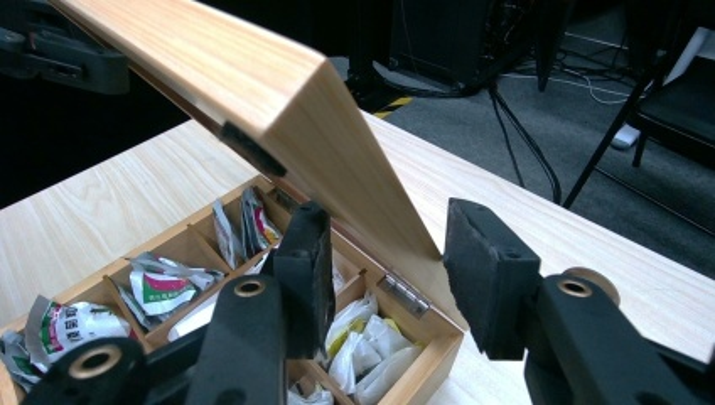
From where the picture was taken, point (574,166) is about one thousand three hundred sixty-eight millimetres away.
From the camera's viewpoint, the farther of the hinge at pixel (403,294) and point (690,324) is point (690,324).
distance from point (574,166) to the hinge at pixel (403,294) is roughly one thousand three hundred seventy-four millimetres
